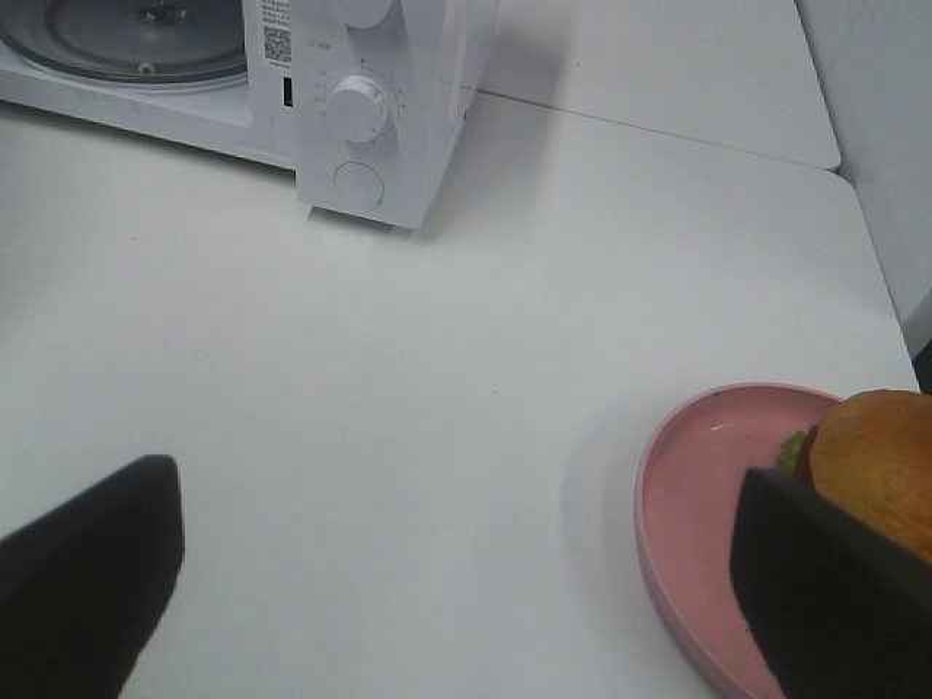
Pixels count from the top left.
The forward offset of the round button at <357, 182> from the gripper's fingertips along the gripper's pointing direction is 358 mm.
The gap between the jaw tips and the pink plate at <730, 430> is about 325 mm.
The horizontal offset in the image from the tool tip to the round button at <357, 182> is 61 mm to the left.
